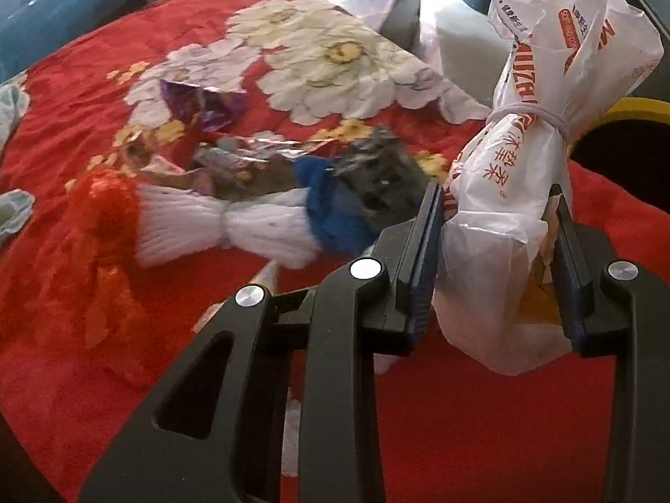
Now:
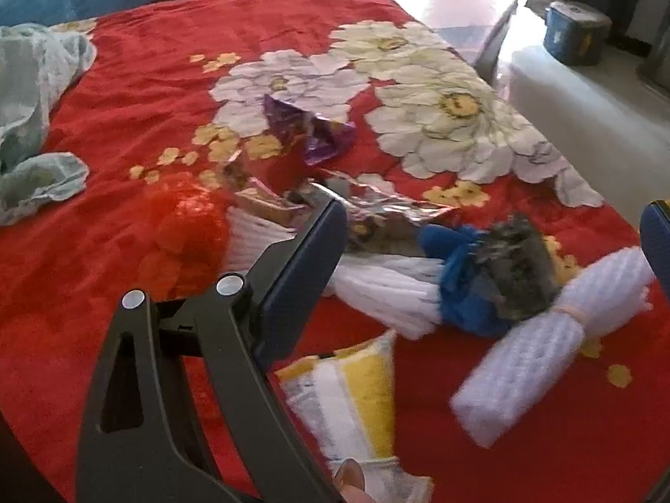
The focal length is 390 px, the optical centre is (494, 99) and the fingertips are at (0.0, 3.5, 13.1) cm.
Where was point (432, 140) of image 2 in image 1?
[318, 89]
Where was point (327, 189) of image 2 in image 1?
[216, 149]
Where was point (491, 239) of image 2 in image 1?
[349, 154]
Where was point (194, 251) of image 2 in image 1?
[108, 225]
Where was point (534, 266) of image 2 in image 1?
[400, 176]
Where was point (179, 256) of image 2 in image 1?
[95, 231]
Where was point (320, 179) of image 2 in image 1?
[212, 142]
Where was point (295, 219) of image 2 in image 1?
[195, 182]
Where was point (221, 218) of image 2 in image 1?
[129, 193]
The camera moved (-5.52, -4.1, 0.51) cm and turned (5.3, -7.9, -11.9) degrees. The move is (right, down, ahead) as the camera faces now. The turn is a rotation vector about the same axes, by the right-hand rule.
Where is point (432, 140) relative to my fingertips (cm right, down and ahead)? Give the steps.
Same point in image 1: (318, 89)
Lens distortion: too large to triangulate
Depth ≈ 33.2 cm
Right of the camera = (x - centre x) × depth / focal length = (432 - 494) × 33.2 / 390 = -5.3 cm
Down from the camera = (y - centre y) × depth / focal length = (140 - 99) × 33.2 / 390 = 3.5 cm
Offset = (right, down, depth) - fingertips = (-5.3, 3.5, 33.2) - (0.0, 3.5, 13.1) = (-5.3, 0.0, 20.1) cm
If I closed now, would that point be between the fingertips? no
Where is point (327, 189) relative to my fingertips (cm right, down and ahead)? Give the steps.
Same point in image 1: (216, 149)
Lens distortion: too large to triangulate
Depth ≈ 23.2 cm
Right of the camera ≈ -10.9 cm
Down from the camera ≈ 5.8 cm
Offset = (right, down, depth) - fingertips = (-10.9, 5.8, 23.2) - (0.0, 3.5, 13.1) = (-10.9, 2.3, 10.1) cm
If I closed now, would that point be between the fingertips? no
